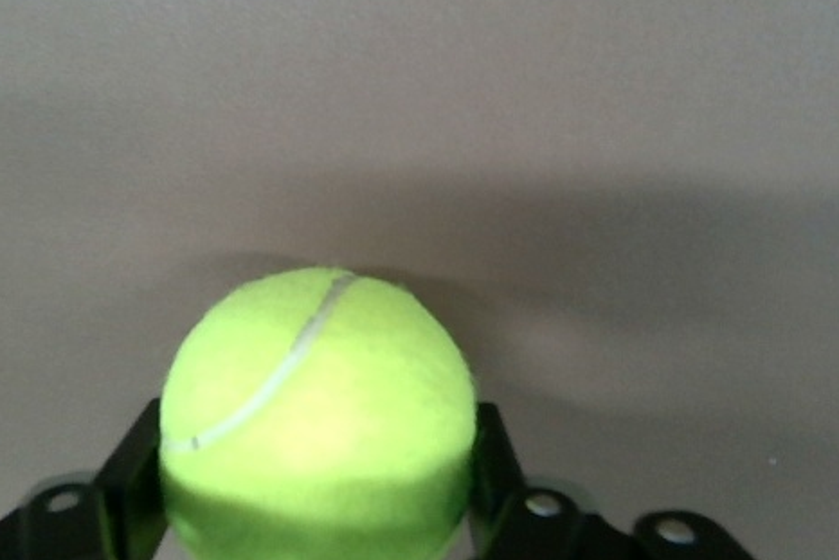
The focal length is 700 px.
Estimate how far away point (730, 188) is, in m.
0.154
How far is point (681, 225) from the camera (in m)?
0.157
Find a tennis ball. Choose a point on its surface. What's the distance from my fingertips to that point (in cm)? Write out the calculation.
Where the fingertips would meet: at (327, 434), depth ≈ 16.4 cm
Tennis ball: at (319, 404), depth ≈ 12.0 cm
Forward = object depth - fingertip depth = 12.0 - 16.4 = -4.4 cm
Right of the fingertips ≈ 0.2 cm
Down from the fingertips ≈ -2.1 cm
Total distance = √(forward² + right² + down²) = √((-4.4)² + 0.2² + (-2.1)²) = 4.9 cm
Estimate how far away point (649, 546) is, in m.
0.104
